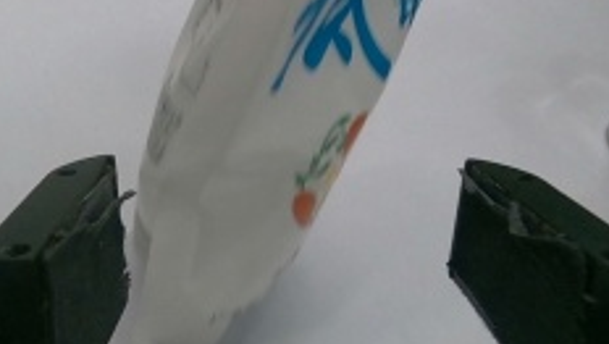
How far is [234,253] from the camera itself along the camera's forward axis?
14.2cm

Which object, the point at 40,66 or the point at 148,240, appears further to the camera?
the point at 40,66

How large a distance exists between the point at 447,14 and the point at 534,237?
0.356m

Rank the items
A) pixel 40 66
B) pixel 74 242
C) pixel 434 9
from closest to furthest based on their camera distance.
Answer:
pixel 74 242, pixel 40 66, pixel 434 9

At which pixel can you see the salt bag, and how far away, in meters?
(274, 122), 0.121 meters

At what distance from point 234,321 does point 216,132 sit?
0.277 feet

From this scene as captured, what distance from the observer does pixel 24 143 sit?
208 mm

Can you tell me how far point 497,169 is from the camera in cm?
10.3

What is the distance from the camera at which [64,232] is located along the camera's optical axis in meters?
0.075

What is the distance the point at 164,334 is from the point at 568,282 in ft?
0.357

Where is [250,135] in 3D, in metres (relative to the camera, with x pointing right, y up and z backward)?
(-0.012, 0.008, -0.120)

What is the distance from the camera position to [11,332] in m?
0.068

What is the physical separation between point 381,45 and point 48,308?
0.092 meters

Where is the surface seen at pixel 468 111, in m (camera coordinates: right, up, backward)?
(0.090, 0.033, -0.328)

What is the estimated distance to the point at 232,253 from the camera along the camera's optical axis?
0.142 metres

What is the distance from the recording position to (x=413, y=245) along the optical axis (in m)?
0.234

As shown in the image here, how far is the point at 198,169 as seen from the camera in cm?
12.3

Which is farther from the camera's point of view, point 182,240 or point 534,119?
point 534,119
